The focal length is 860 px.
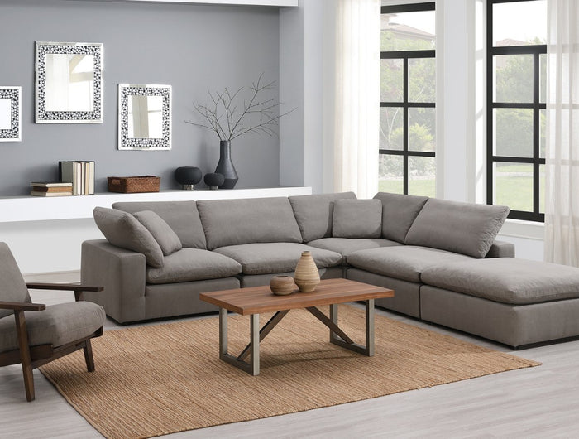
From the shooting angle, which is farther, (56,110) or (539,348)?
(56,110)

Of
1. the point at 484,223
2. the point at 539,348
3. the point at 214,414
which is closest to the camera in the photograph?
the point at 214,414

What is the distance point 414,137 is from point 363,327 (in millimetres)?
3365

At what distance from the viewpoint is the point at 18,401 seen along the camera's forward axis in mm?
4238

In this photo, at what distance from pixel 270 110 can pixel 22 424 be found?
579 centimetres

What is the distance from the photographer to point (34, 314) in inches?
170

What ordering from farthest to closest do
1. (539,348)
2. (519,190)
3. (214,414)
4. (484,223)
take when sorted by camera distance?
(519,190) > (484,223) > (539,348) > (214,414)

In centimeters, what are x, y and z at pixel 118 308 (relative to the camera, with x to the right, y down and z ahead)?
(-116, 61, 583)

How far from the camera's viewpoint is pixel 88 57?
816cm

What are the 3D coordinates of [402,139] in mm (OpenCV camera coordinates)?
(1163, -822, 8820)

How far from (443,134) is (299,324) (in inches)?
116

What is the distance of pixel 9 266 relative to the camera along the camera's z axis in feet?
15.5

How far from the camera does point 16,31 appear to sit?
307 inches

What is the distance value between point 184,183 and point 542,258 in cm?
350

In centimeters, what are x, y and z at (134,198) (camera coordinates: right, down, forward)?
(-145, -20, 802)

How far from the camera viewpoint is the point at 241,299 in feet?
15.8

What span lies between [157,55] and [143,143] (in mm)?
896

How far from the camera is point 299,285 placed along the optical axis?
5.01 m

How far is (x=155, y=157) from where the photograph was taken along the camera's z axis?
28.2 ft

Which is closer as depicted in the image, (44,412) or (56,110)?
(44,412)

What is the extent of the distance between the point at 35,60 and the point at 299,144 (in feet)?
9.11

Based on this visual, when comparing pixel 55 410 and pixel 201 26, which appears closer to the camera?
pixel 55 410

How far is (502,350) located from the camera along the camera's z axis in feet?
17.0
